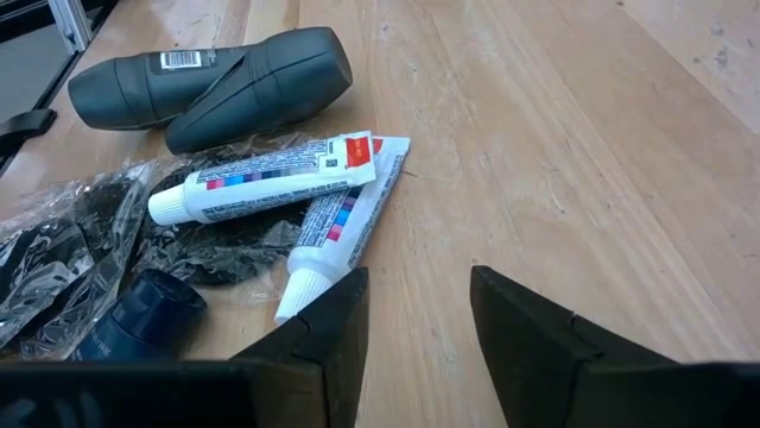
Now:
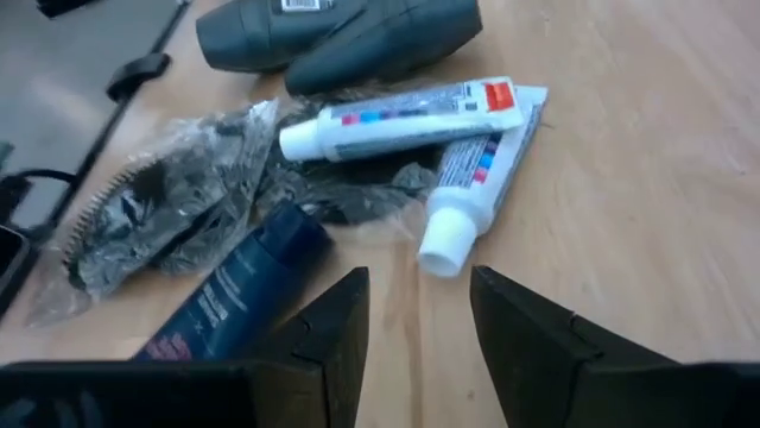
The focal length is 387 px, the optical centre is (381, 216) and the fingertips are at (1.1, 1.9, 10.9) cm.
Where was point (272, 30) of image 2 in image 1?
[152, 88]
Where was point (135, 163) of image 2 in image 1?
[2, 234]
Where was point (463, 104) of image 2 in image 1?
[324, 161]
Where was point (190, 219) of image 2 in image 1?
[53, 296]
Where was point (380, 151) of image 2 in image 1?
[248, 211]
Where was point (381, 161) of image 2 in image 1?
[251, 220]
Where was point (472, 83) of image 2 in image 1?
[335, 139]
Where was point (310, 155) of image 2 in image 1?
[180, 219]
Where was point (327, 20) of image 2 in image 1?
[209, 77]
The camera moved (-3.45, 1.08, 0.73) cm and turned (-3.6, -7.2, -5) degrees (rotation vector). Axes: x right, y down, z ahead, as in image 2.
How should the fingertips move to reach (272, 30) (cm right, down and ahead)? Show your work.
Match in image 1: (152, 88)
Lens distortion: small
Corrected for the turn = (152, 88) rotated by (3.6, 7.2, 5) degrees = (221, 52)
Shift in x = 221 - 272 = -51 px
Pixels from centre = 221 - 381 = -160 px
Depth = (focal length · move right - pixels from centre · move ahead) / shift = (387 · (-3.45) - (-160) · 0.73) / (-51) = (-1335.15 - (-116.8)) / (-51) = -1218.35 / (-51) = 23.9 cm
Right of the camera = (x - centre x) · depth / focal length = (272 - 381) · 23.9 / 387 = -6.7 cm
Down from the camera = (y - centre y) · depth / focal length = (30 - 216) · 23.9 / 387 = -11.5 cm
Offset = (right, down, depth) - fingertips = (-6.7, -11.5, 23.9) - (1.1, 1.9, 10.9) = (-7.8, -13.4, 13.0) cm
Between the fingers? no
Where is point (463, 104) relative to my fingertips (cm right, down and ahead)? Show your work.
Match in image 1: (324, 161)
Lens distortion: small
Corrected for the turn = (324, 161) rotated by (3.6, 7.2, 5) degrees = (379, 134)
Shift in x = 379 - 463 = -84 px
Pixels from centre = 379 - 381 = -2 px
Depth = (focal length · move right - pixels from centre · move ahead) / shift = (387 · (-3.45) - (-2) · 0.73) / (-84) = (-1335.15 - (-1.46)) / (-84) = -1333.69 / (-84) = 15.9 cm
Right of the camera = (x - centre x) · depth / focal length = (463 - 381) · 15.9 / 387 = 3.4 cm
Down from the camera = (y - centre y) · depth / focal length = (104 - 216) · 15.9 / 387 = -4.6 cm
Offset = (right, down, depth) - fingertips = (3.4, -4.6, 15.9) - (1.1, 1.9, 10.9) = (2.3, -6.5, 5.0) cm
Between the fingers? no
